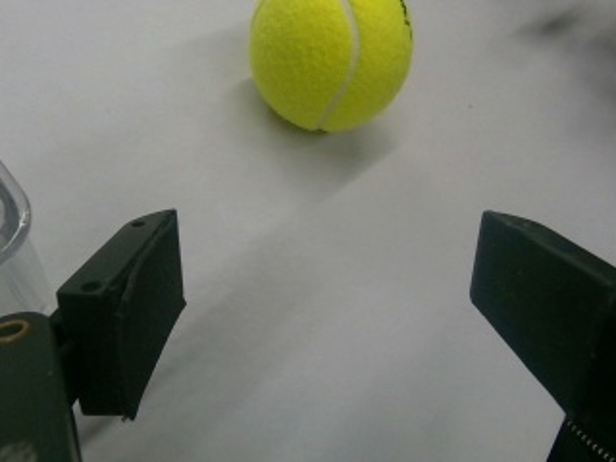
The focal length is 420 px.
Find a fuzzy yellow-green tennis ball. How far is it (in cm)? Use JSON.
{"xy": [332, 45], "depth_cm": 14.4}
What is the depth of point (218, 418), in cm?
12.9
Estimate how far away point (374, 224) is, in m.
0.180
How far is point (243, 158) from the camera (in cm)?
17.8
